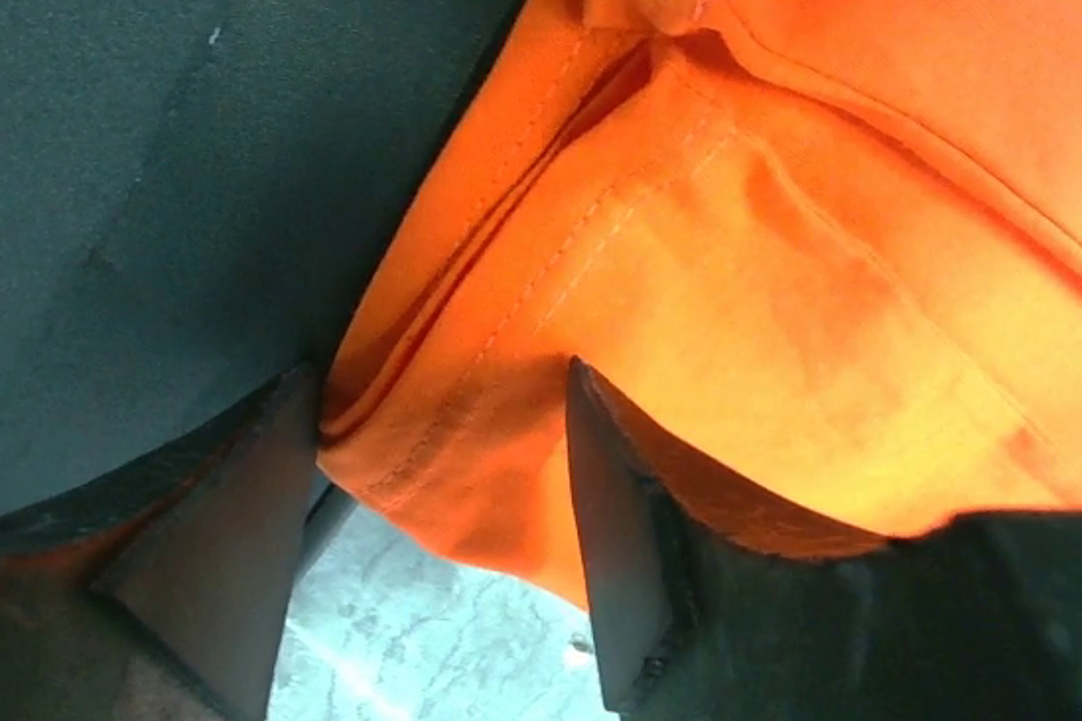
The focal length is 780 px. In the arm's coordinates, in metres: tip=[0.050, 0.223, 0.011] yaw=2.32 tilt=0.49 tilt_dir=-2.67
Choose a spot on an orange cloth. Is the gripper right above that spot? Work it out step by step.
Orange cloth: pixel (759, 170)
Going straight down, the gripper lands at: (438, 379)
Error right in the image ≈ 0.057 m
Error up in the image ≈ 0.040 m
Image right, in the arm's axes = (cos(yaw), sin(yaw)) = (cos(2.32), sin(2.32)) = (-0.681, 0.732)
Image up, in the arm's axes = (-sin(yaw), cos(yaw)) = (-0.732, -0.681)
Move = error right * image right + error up * image up = 0.057 * (-0.681, 0.732) + 0.040 * (-0.732, -0.681) = (-0.068, 0.014) m
Target = tip + move = (0.050, 0.223) + (-0.068, 0.014) = (-0.018, 0.237) m
Distance to move = sqrt((-0.068)^2 + 0.014^2) = 0.069 m
Lined up (within 0.02 m)? 0.069 >= 0.02, so no
